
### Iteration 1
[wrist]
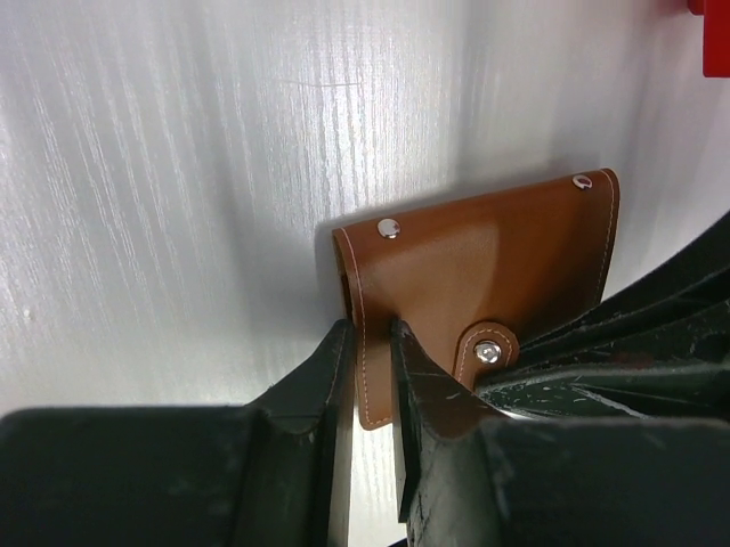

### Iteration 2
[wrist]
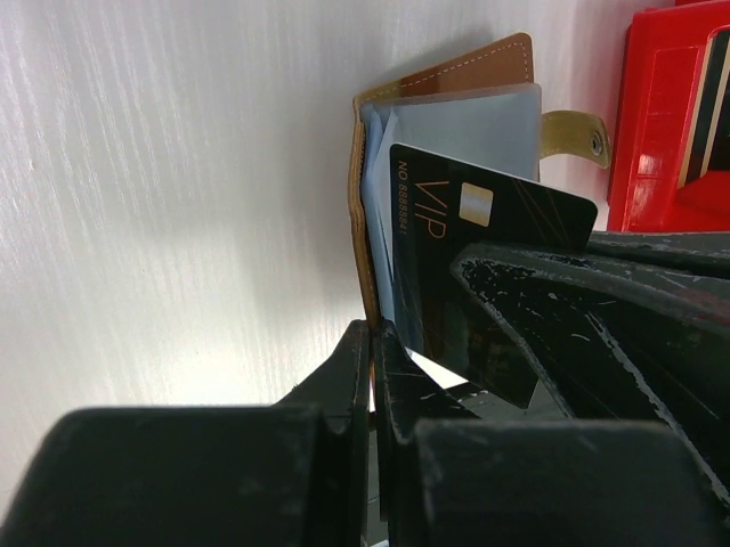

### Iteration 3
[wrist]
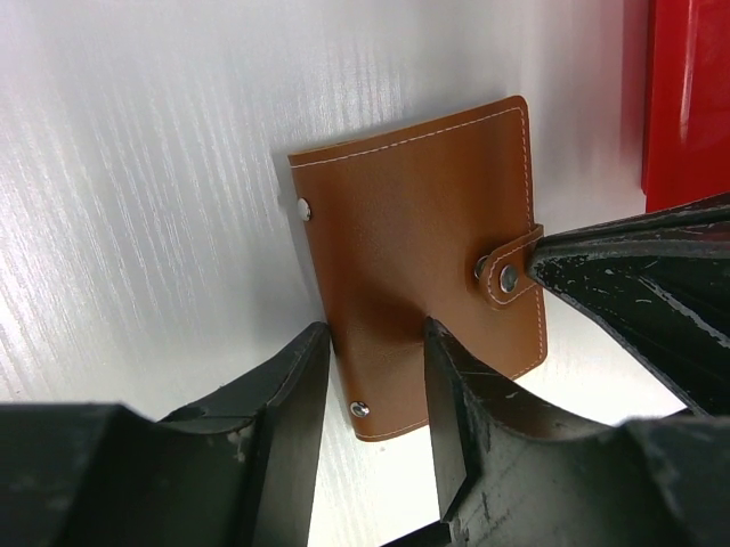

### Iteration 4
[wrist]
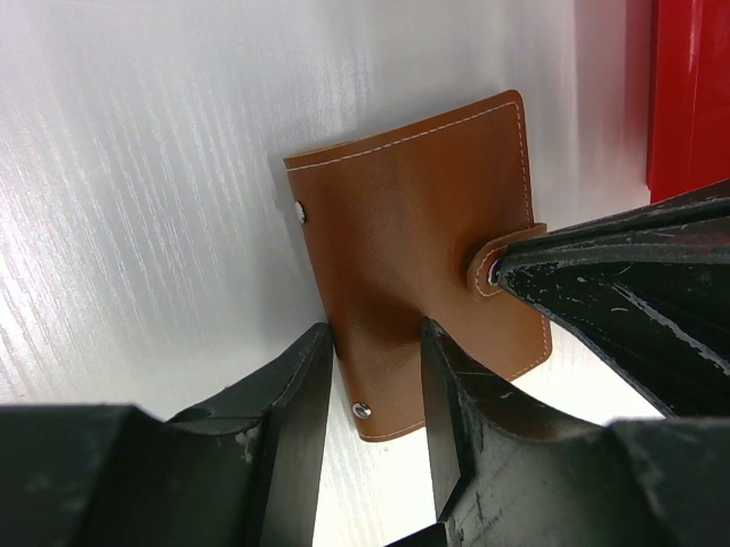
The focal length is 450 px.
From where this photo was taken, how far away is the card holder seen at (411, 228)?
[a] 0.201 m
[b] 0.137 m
[b]
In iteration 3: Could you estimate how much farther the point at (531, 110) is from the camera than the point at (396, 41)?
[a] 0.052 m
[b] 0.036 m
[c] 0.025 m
[c]
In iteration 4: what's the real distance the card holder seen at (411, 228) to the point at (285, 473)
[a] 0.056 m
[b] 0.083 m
[b]
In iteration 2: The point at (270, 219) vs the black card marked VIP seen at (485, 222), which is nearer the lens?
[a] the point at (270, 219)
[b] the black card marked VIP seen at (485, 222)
[b]
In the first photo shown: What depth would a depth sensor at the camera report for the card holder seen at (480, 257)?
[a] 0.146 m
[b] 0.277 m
[a]
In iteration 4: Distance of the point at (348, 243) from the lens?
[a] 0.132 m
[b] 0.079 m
[a]
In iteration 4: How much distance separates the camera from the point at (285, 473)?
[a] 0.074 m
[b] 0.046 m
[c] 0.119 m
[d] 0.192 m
[a]
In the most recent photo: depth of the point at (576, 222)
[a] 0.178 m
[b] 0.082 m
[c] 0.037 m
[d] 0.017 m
[a]
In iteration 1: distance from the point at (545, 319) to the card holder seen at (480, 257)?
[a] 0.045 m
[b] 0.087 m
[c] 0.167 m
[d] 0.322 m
[a]
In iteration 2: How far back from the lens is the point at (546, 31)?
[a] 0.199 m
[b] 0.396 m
[a]
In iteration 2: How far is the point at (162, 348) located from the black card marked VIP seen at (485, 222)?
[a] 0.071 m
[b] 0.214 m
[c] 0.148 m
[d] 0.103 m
[c]
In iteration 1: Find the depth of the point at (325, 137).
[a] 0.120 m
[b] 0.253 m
[a]
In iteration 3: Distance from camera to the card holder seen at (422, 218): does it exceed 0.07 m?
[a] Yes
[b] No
[a]
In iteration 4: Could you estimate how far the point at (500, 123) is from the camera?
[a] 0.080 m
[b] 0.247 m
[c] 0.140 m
[c]
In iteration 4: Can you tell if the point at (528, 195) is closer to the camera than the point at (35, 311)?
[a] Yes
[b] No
[b]
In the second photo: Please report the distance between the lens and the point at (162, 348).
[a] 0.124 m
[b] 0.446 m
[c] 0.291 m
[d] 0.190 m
[d]
